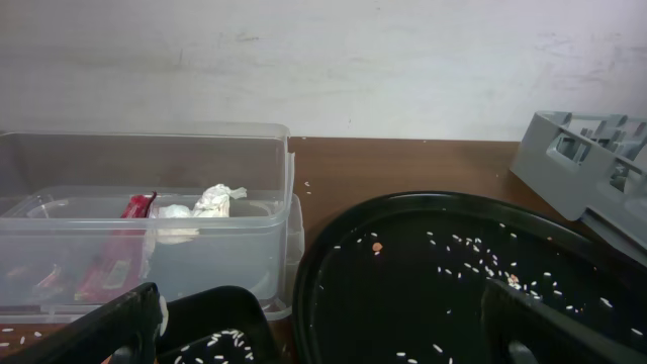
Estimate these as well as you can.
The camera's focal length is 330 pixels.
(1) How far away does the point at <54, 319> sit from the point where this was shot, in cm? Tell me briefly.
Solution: From where the picture was taken, the point at <54, 319> is about 26.2 cm away.
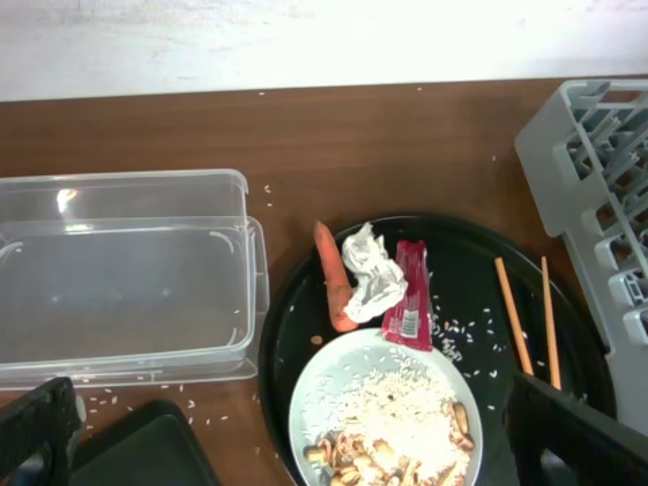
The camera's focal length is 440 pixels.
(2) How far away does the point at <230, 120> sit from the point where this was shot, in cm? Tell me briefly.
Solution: From where the picture was taken, the point at <230, 120> is about 61.2 cm away.
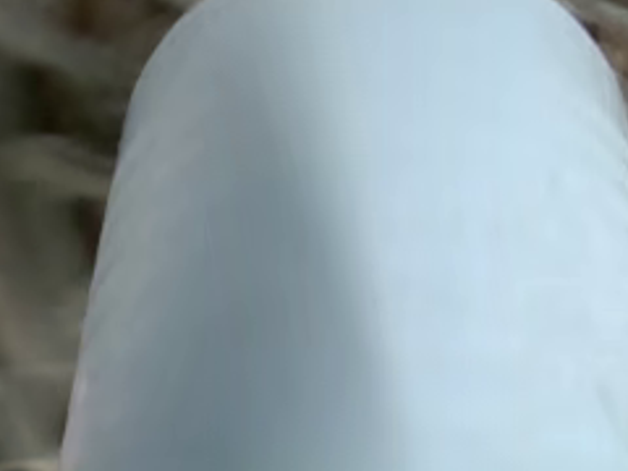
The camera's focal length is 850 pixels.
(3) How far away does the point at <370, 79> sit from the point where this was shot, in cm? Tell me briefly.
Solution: From where the picture was taken, the point at <370, 79> is about 8.3 cm away.
